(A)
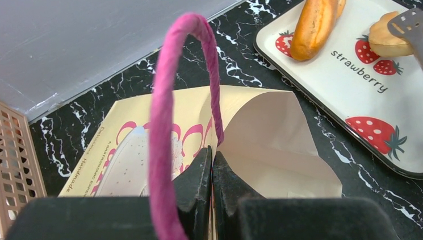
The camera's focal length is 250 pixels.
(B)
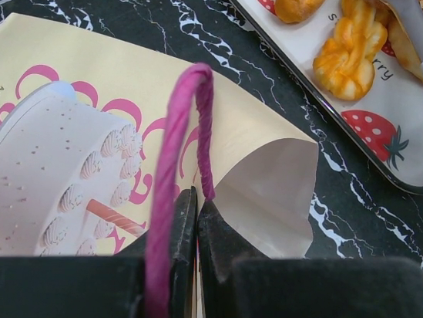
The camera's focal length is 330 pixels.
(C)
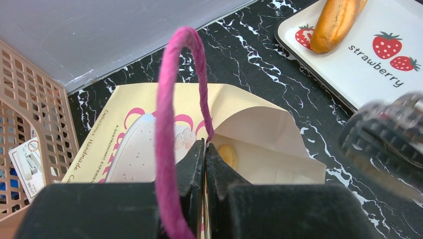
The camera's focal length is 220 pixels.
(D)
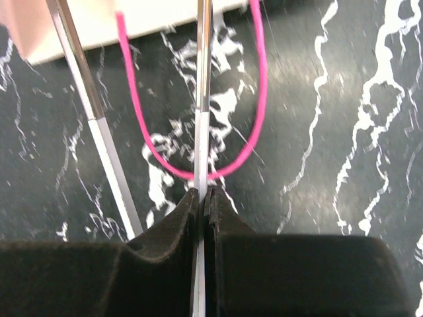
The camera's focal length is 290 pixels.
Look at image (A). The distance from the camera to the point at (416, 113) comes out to 0.360 m.
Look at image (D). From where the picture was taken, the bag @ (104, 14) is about 0.180 m away.
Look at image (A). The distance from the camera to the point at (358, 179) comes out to 0.334 m.
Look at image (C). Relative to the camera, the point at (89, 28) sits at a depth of 0.396 m.
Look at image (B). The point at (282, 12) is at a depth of 0.386 m.
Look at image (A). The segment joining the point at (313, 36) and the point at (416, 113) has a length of 0.194 m.
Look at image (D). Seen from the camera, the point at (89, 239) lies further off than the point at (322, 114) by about 0.037 m.
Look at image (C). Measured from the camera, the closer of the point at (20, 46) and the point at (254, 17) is the point at (20, 46).
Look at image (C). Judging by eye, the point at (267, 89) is 0.391 m from the camera.
